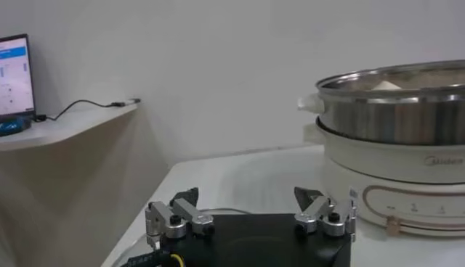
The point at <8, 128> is 22.5 cm above the table.
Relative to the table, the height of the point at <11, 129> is 21.9 cm.
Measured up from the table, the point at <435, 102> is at 20.2 cm.
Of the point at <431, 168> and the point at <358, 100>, the point at <358, 100> is higher.
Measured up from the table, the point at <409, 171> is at 11.0 cm.
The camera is 28.6 cm above the table.
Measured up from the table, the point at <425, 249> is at 0.0 cm.
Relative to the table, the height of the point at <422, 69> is 20.7 cm.
